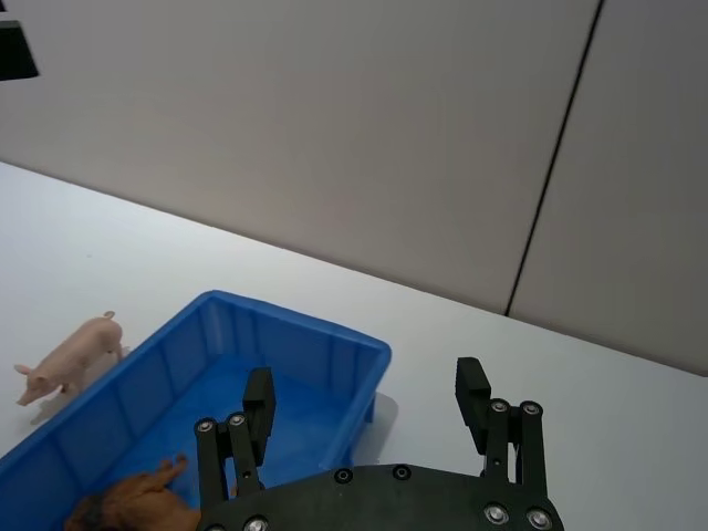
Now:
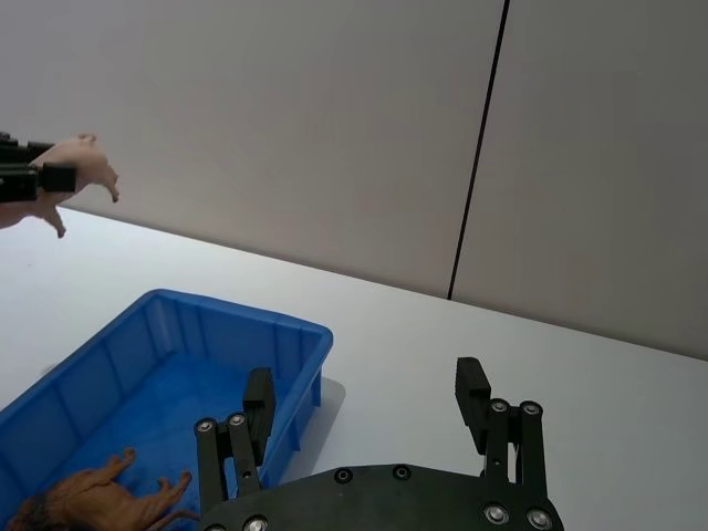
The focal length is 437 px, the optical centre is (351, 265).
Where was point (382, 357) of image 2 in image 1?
[437, 375]
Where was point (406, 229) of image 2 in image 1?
[466, 241]
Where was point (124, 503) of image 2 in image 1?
[175, 513]
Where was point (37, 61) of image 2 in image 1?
[107, 59]
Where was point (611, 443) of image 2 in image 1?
[695, 493]
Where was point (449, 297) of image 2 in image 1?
[507, 313]
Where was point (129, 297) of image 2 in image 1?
[182, 294]
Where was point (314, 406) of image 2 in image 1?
[366, 422]
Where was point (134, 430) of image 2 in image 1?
[185, 434]
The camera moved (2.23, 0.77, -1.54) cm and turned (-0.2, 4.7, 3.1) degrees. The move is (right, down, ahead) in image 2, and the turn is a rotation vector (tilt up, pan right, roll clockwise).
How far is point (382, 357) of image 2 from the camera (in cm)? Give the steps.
Same point in image 1: (437, 375)
Lens distortion: small
Without the rotation = (437, 375) rotated by (0.2, -4.7, -3.1) degrees = (406, 368)
Shift in x = 406 − 382 = 24 px
Pixels from centre = 406 − 351 = 55 px
Depth = (focal length × move right − pixels from centre × move ahead) / shift = (437 × 2.23 − 55 × (-1.54)) / 24 = (974.51 − (-84.7)) / 24 = 1059.21 / 24 = 44.1 cm
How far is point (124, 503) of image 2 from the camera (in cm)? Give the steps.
Same point in image 1: (175, 513)
Lens distortion: small
Without the rotation = (175, 513) rotated by (0.2, -4.7, -3.1) degrees = (147, 530)
Shift in y = 530 − 503 = 27 px
Pixels from centre = 530 − 265 = 265 px
Depth = (focal length × move down − pixels from centre × move ahead) / shift = (437 × 0.77 − 265 × (-1.54)) / 27 = (336.49 − (-408.1)) / 27 = 744.59 / 27 = 27.6 cm
